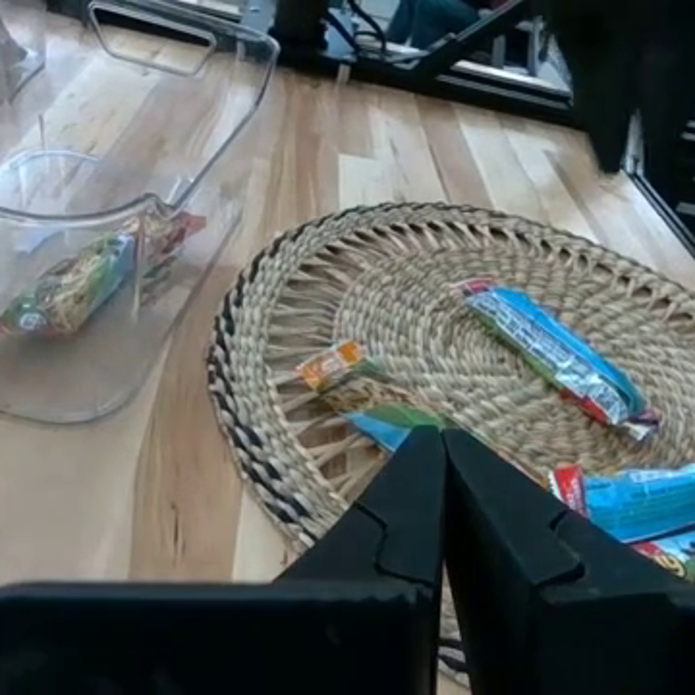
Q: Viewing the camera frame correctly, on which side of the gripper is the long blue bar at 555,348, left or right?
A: Right.
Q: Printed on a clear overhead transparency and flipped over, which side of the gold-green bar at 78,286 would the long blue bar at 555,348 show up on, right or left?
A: Left.
